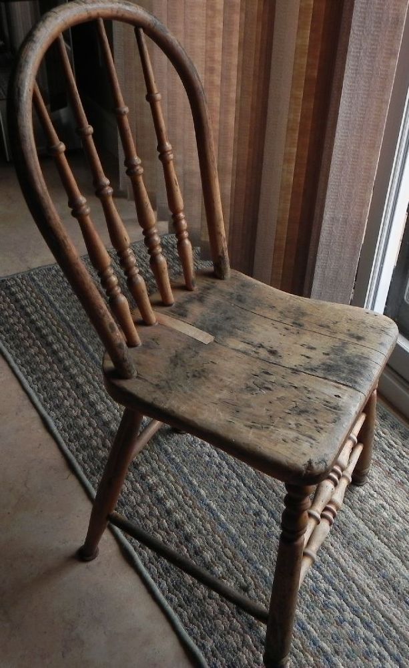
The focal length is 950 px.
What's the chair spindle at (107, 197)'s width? Approximately 0.02 m
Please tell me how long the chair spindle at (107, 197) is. Approximately 0.49 m
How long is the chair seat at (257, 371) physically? Approximately 0.46 m
